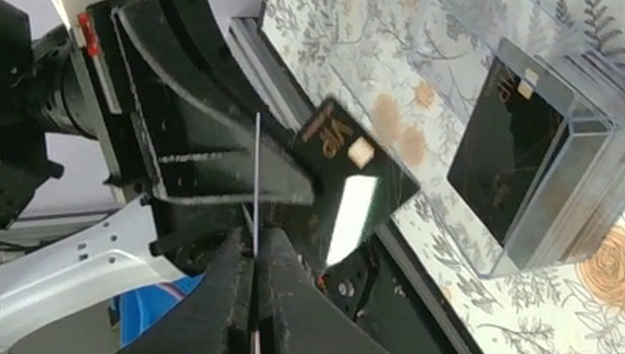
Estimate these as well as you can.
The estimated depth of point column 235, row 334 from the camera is 9 cm.
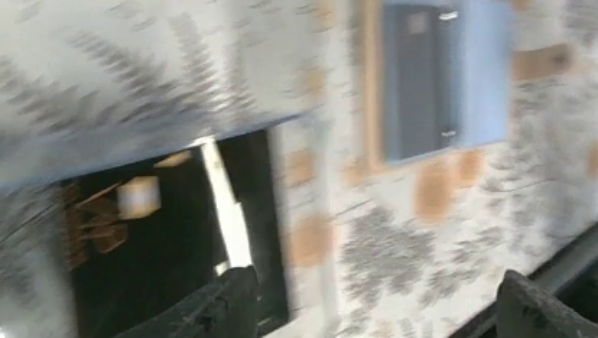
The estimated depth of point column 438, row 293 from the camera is 41 cm.
